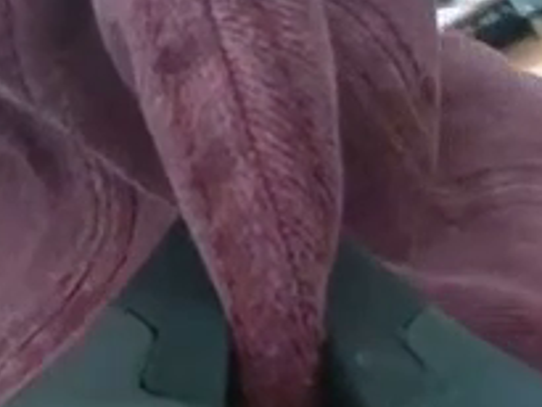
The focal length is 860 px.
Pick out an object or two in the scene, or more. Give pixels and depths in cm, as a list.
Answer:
- hat (170, 104): 8.4 cm

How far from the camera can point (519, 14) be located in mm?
686

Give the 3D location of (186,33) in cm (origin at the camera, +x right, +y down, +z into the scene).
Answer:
(-0.8, -1.7, 8.4)

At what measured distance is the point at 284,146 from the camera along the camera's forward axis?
8.3cm

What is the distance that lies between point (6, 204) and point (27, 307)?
0.01 metres

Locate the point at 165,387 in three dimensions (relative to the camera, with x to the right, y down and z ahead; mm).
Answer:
(-8, 13, 63)

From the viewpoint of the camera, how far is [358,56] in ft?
0.36

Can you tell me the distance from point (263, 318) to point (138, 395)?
20mm

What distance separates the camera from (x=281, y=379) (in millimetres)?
80

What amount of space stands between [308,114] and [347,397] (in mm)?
27

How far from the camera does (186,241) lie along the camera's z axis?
8.8cm

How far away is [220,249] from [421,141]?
43 millimetres

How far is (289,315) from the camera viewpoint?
3.16 inches

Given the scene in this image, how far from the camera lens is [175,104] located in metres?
0.08

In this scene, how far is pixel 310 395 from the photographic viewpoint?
0.263 feet
